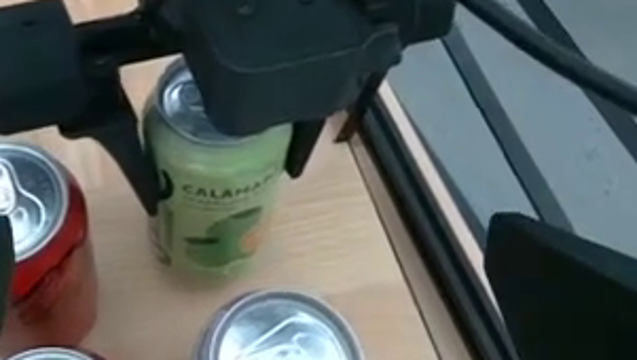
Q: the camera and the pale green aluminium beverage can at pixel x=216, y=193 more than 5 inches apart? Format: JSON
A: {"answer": true}
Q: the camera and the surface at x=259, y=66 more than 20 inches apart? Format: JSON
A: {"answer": false}
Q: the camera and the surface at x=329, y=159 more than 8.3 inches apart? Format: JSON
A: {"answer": true}
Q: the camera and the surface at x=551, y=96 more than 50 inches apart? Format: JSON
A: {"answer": true}
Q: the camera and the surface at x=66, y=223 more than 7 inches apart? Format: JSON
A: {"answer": true}
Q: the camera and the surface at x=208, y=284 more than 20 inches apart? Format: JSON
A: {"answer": false}
